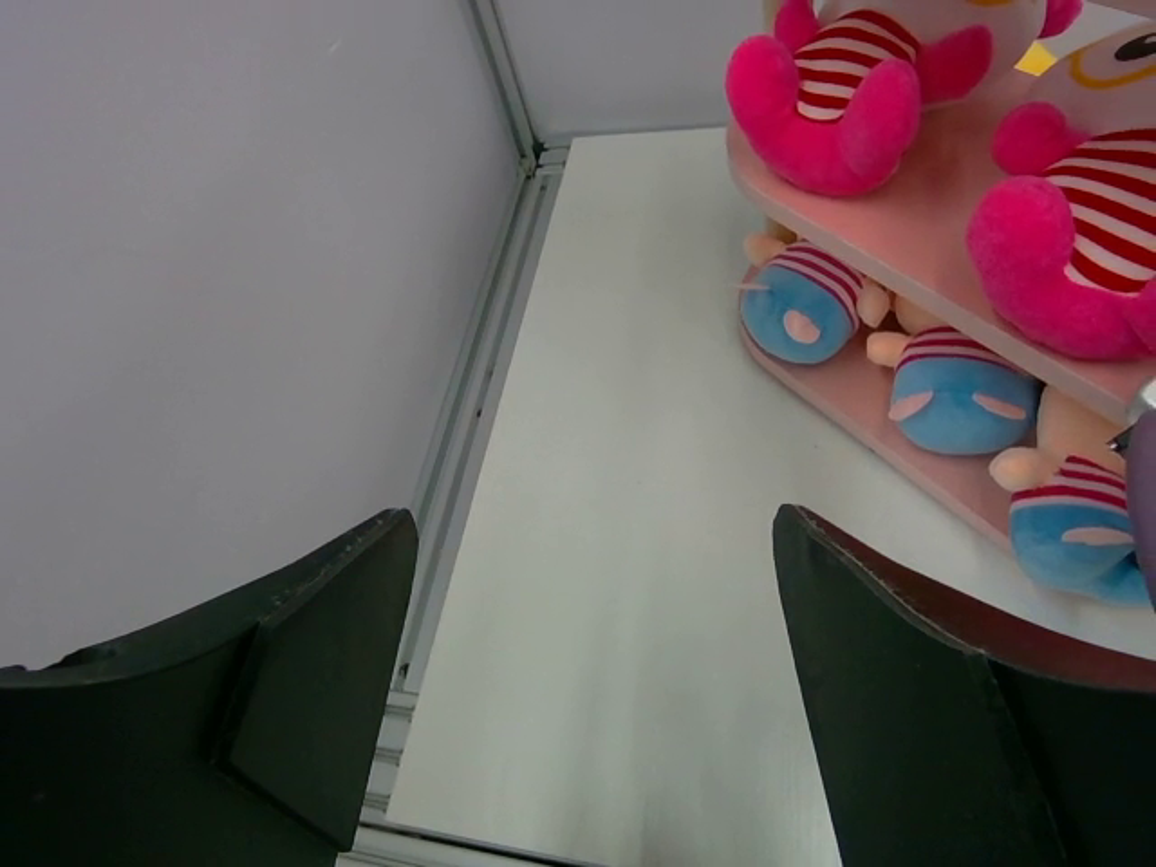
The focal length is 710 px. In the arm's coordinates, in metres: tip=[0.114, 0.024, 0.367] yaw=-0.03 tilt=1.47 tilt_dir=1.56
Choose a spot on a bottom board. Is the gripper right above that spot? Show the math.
Bottom board: pixel (849, 389)
Where the gripper would land: (711, 782)
Gap right in the picture ≈ 0.129 m
Gap up in the picture ≈ 0.265 m
Picture right, in the arm's axes = (cos(yaw), sin(yaw)) = (cos(-0.03), sin(-0.03)) = (1.000, -0.030)
Picture up, in the arm's axes = (-sin(yaw), cos(yaw)) = (0.030, 1.000)
Move = gap right · picture right + gap up · picture up = 0.129 · (1.000, -0.030) + 0.265 · (0.030, 1.000) = (0.137, 0.261) m
Goal = tip + move = (0.114, 0.024) + (0.137, 0.261) = (0.251, 0.285) m
Length of the move = √(0.137² + 0.261²) = 0.295 m
Lined up (within 0.02 m)? 0.295 ≥ 0.02, so no
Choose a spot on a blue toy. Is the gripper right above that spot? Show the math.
Blue toy: pixel (1070, 524)
Where the gripper would land: (711, 782)
Gap right in the picture ≈ 0.205 m
Gap up in the picture ≈ 0.103 m
Picture right, in the arm's axes = (cos(yaw), sin(yaw)) = (cos(-0.03), sin(-0.03)) = (1.000, -0.030)
Picture up, in the arm's axes = (-sin(yaw), cos(yaw)) = (0.030, 1.000)
Move = gap right · picture right + gap up · picture up = 0.205 · (1.000, -0.030) + 0.103 · (0.030, 1.000) = (0.208, 0.097) m
Goal = tip + move = (0.114, 0.024) + (0.208, 0.097) = (0.322, 0.121) m
Length of the move = √(0.208² + 0.097²) = 0.230 m
Lined up (within 0.02 m)? 0.230 ≥ 0.02, so no
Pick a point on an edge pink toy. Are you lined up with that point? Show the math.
Edge pink toy: pixel (1061, 239)
Where the gripper would land: (711, 782)
Gap right in the picture ≈ 0.172 m
Gap up in the picture ≈ 0.157 m
Picture right, in the arm's axes = (cos(yaw), sin(yaw)) = (cos(-0.03), sin(-0.03)) = (1.000, -0.030)
Picture up, in the arm's axes = (-sin(yaw), cos(yaw)) = (0.030, 1.000)
Move = gap right · picture right + gap up · picture up = 0.172 · (1.000, -0.030) + 0.157 · (0.030, 1.000) = (0.177, 0.152) m
Goal = tip + move = (0.114, 0.024) + (0.177, 0.152) = (0.291, 0.176) m
Length of the move = √(0.177² + 0.152²) = 0.233 m
Lined up (within 0.02 m)? 0.233 ≥ 0.02, so no
